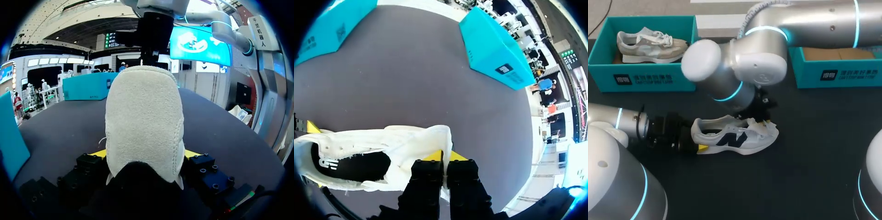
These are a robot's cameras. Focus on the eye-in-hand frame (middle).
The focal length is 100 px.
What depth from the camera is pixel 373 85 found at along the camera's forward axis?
16.4cm

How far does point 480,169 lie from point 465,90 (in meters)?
0.227

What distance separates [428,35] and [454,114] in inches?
10.05

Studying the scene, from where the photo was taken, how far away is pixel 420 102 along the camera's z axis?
0.202m

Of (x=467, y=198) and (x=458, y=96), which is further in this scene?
(x=458, y=96)

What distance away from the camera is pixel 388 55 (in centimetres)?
18.8

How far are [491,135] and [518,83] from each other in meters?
0.304

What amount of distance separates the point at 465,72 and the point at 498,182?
405 millimetres

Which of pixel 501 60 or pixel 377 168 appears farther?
pixel 501 60

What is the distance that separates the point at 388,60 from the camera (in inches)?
7.33

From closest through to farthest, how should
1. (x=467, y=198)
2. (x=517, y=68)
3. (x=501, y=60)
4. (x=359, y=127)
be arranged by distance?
1. (x=467, y=198)
2. (x=359, y=127)
3. (x=501, y=60)
4. (x=517, y=68)

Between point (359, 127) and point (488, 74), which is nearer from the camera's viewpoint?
point (359, 127)

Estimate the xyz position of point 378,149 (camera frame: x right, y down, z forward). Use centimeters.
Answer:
(-9.8, 6.1, 12.7)

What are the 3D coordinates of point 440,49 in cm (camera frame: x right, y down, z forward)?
(-0.2, -17.6, 25.9)

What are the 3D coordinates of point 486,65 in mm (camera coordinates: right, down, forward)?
(142, -140, 276)

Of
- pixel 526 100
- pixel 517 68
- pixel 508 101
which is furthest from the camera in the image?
pixel 526 100

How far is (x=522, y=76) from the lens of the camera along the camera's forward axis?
0.977 ft

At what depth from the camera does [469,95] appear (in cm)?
26.6

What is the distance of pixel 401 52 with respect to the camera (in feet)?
0.668

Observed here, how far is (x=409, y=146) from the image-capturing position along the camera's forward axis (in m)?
0.142

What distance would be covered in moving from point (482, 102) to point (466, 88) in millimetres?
67

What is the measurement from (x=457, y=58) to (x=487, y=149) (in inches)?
11.51

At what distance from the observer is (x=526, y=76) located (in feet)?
0.963
